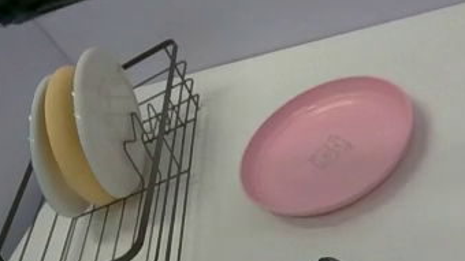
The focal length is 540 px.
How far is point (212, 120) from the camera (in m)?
0.791
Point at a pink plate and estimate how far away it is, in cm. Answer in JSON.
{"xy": [337, 140], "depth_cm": 60.3}
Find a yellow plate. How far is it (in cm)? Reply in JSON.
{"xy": [66, 146], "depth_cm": 66.3}
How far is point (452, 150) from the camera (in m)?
0.509
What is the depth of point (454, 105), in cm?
54.1
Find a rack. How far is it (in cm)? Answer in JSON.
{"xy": [93, 252], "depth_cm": 75.3}
